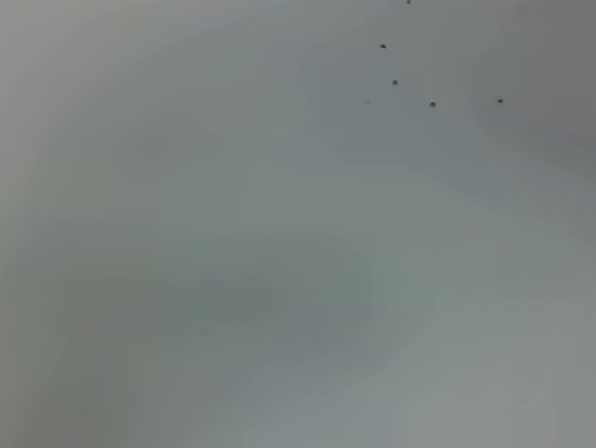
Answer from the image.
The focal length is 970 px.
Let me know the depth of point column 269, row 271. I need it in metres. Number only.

0.38

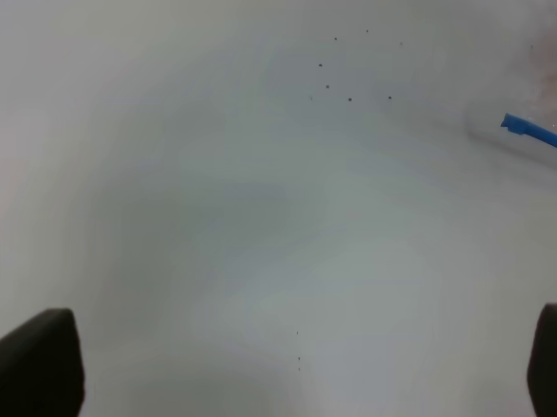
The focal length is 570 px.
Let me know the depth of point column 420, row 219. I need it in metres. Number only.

0.37

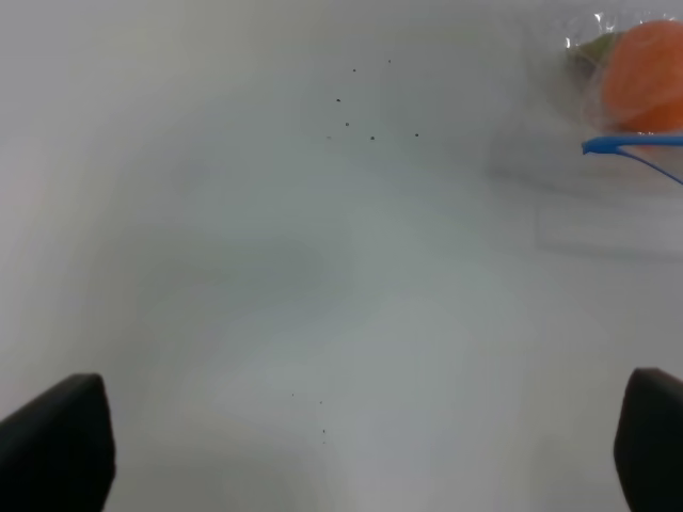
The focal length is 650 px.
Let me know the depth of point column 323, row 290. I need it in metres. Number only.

0.36

